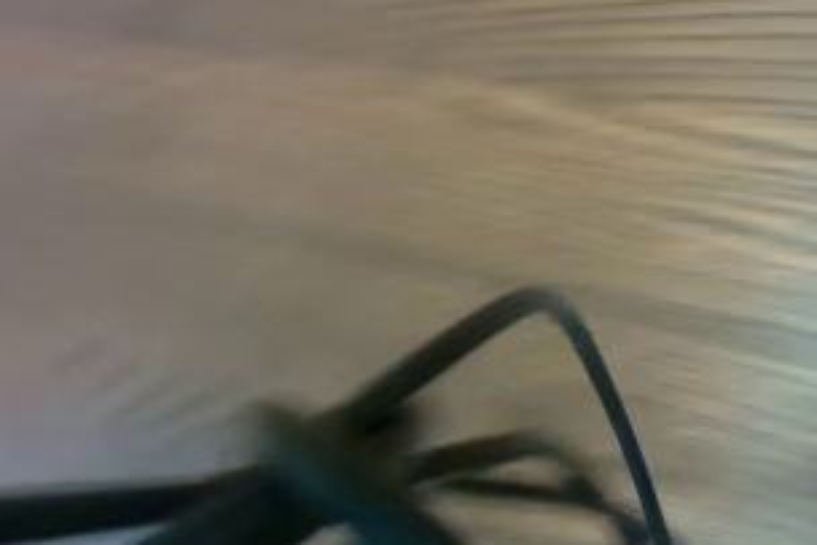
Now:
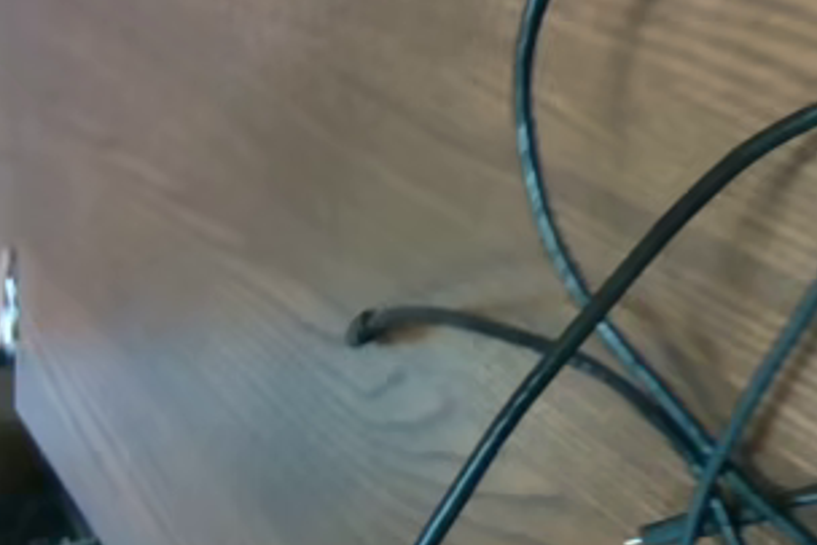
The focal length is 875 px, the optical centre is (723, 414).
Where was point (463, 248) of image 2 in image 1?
[165, 274]
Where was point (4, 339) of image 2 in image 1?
out of view
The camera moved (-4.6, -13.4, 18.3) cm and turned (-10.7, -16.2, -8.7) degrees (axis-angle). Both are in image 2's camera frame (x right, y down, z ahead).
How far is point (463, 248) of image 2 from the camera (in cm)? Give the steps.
Same point in image 1: (165, 274)
Lens distortion: small
Without the rotation = (165, 274) rotated by (10.7, 16.2, 8.7) degrees = (483, 67)
Disparity in y = 67 - 248 = -181 px
Pixels from centre = 67 - 414 = -347 px
Depth = (focal length * move down - pixels from centre * move ahead) / disparity = (875 * (-13.4) - (-347) * 18.3) / (-181) = (-11725 - (-6350.1)) / (-181) = -5374.9 / (-181) = 29.7 cm
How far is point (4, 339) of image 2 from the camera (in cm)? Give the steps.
Same point in image 1: out of view, so can't triangulate
Depth by eye ~ 66.3 cm
